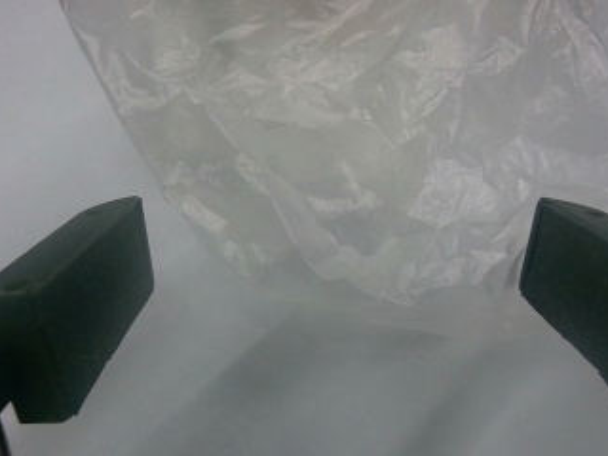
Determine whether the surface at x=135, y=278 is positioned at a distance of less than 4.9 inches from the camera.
Yes.
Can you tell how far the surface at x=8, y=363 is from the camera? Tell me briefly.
The surface at x=8, y=363 sits about 2.5 inches away.
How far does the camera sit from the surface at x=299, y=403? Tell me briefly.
It's about 4.4 inches away.
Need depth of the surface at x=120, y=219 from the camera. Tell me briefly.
3.4 inches from the camera.
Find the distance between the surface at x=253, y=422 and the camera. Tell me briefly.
Depth: 4.3 inches.
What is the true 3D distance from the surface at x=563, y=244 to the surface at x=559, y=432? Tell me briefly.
Just about 2.3 inches.
